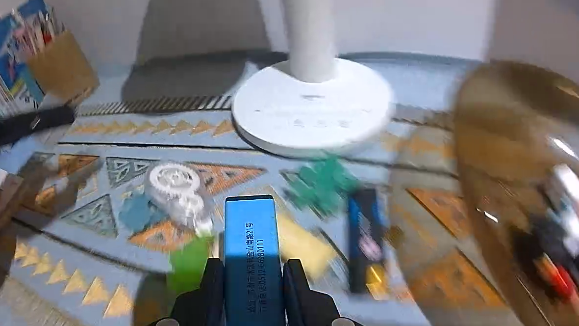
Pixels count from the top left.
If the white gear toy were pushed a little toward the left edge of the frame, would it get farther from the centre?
yes

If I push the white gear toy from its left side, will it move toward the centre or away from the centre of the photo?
toward the centre

